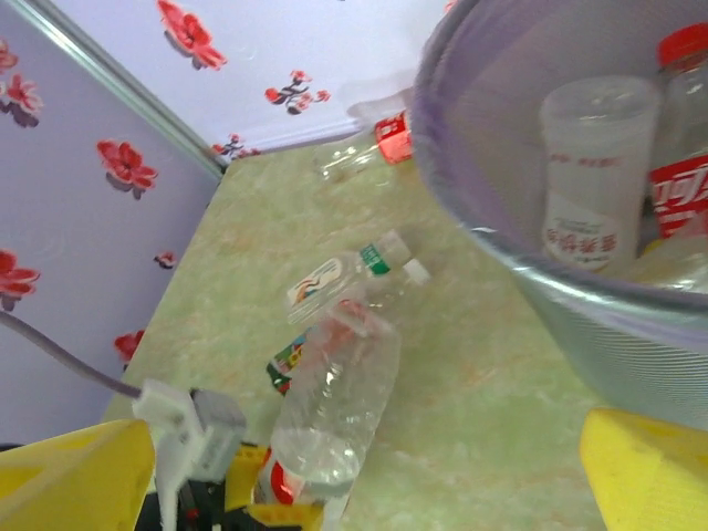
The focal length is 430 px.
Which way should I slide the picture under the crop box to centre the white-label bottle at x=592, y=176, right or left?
left
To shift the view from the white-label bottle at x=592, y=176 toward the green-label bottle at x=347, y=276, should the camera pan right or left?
left
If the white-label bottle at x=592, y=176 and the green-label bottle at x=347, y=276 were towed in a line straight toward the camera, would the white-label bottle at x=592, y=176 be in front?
yes
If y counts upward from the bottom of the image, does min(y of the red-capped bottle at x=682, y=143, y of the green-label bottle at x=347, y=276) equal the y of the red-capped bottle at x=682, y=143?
no
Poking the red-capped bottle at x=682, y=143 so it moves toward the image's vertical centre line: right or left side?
right
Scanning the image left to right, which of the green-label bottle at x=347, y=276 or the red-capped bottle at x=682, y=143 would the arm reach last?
the red-capped bottle
